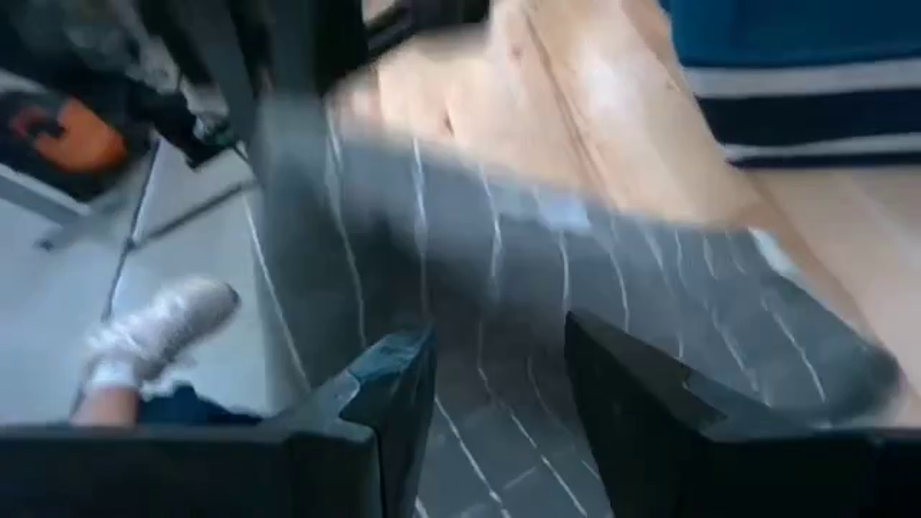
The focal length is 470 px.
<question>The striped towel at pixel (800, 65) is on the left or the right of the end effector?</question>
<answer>Right.</answer>
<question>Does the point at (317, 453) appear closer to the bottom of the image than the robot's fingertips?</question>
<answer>Yes.</answer>
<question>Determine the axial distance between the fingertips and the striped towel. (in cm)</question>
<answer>17 cm.</answer>
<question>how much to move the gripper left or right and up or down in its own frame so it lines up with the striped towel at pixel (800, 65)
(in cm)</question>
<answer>Right 17 cm and up 7 cm.</answer>
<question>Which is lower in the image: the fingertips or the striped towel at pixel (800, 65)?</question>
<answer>The fingertips.</answer>
